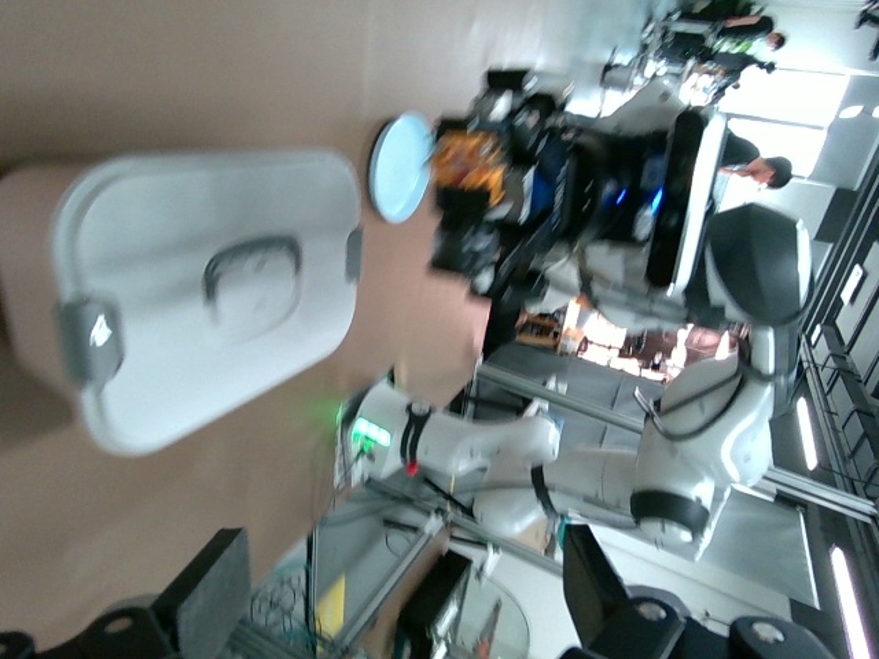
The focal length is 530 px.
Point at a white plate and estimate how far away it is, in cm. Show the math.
Position in the image: (404, 144)
Edges: (394, 223), (405, 112)
Span in pixels = sqrt((405 - 394)^2 + (223 - 112)^2) = 112 px
Physical span ≈ 19.6 cm
Depth = focal length * physical span / span in pixels = 530 * 19.6 / 112 = 92.8 cm
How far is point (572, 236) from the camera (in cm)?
31.3
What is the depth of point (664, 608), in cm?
10.4
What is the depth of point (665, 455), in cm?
71.7
